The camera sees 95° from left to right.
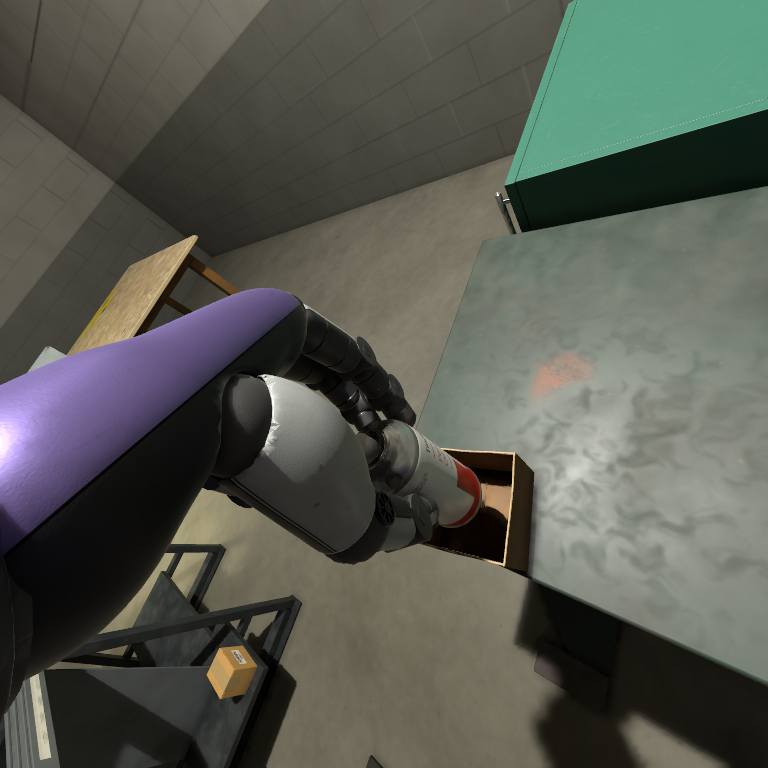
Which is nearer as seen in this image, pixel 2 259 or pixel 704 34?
pixel 704 34

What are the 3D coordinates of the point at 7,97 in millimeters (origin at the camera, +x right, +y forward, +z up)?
(-3548, 3275, 2700)

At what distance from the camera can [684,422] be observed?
0.36 metres

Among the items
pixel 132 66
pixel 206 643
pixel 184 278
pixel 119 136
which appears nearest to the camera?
pixel 206 643

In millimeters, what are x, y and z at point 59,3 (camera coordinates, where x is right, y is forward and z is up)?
(-2084, 2232, 2444)

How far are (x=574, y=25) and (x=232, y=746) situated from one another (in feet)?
6.76

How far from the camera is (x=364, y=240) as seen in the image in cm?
260.3

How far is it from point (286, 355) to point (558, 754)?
1.27 meters

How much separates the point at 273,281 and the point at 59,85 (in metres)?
2.29

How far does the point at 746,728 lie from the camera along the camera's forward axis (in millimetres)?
735

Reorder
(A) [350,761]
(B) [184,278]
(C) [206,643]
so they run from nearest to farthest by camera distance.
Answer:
1. (A) [350,761]
2. (C) [206,643]
3. (B) [184,278]

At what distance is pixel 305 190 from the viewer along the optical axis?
296.1 cm

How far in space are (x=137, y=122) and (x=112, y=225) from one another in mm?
1494

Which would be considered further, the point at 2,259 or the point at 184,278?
the point at 184,278

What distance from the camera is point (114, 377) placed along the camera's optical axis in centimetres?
9.1

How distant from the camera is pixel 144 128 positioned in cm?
298.7

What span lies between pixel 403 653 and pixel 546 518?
1.10 meters

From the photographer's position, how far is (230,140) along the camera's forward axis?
2.76 m

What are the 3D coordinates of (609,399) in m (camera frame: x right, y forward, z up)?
(0.267, 0.412, -0.018)

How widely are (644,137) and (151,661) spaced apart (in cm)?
224.7

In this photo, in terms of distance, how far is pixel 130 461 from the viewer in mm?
82

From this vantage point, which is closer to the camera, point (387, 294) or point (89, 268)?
point (387, 294)

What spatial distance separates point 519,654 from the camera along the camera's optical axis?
100.2 cm
